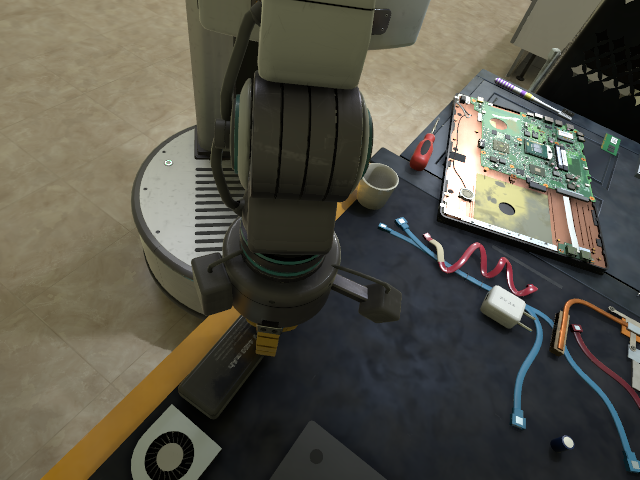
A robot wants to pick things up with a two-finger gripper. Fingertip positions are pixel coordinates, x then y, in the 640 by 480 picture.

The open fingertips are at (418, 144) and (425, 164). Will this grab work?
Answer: No

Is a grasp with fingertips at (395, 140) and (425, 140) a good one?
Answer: No

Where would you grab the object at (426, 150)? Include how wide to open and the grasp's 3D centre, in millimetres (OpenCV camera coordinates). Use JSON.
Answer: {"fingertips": [[408, 148], [435, 160]], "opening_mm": 48, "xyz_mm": [169, -142, 667]}

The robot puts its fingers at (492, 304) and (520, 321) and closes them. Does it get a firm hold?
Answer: No

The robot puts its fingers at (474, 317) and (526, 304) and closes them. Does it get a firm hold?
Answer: Yes

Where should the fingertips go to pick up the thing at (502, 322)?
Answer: [[475, 293], [537, 333]]

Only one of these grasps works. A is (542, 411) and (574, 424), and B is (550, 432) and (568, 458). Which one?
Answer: B

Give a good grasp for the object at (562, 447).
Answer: [[549, 427], [568, 463]]

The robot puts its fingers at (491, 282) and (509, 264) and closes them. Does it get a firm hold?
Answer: No

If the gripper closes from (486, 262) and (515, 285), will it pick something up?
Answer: Yes

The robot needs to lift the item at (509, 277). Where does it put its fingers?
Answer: [[483, 266], [518, 279]]

